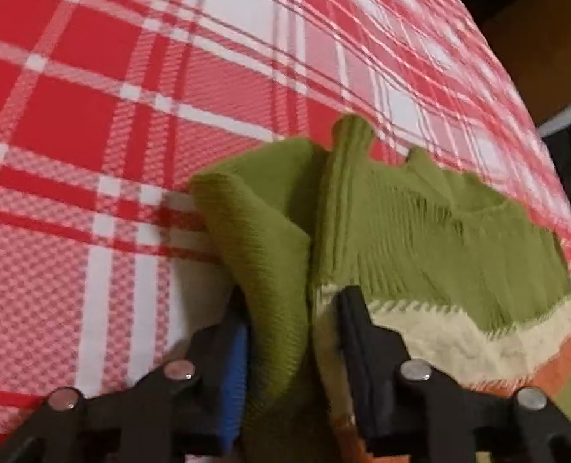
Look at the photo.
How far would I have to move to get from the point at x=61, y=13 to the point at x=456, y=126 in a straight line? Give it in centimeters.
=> Approx. 35.4 cm.
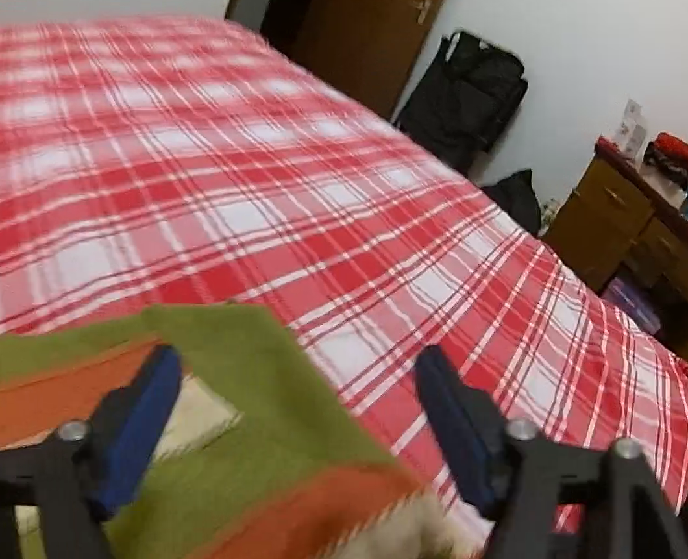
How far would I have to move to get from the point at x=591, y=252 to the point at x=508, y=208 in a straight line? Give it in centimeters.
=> Approx. 55.2 cm.
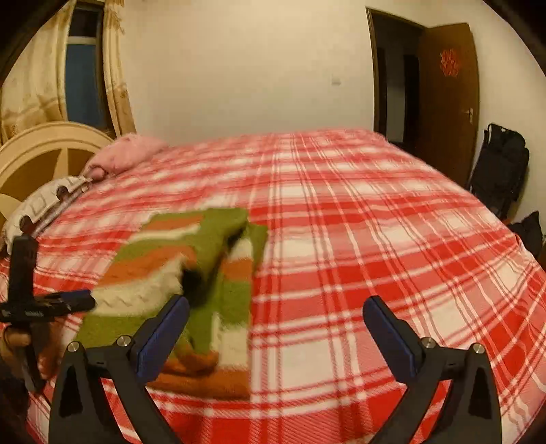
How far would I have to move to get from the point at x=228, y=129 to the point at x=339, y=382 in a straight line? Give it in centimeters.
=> Approx. 203.7 cm.
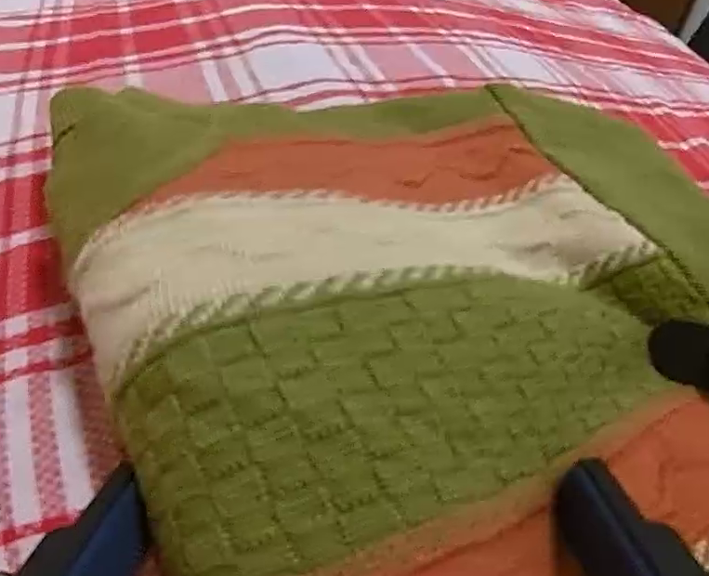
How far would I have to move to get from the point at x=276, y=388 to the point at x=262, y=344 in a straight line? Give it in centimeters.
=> Approx. 0.9 cm.
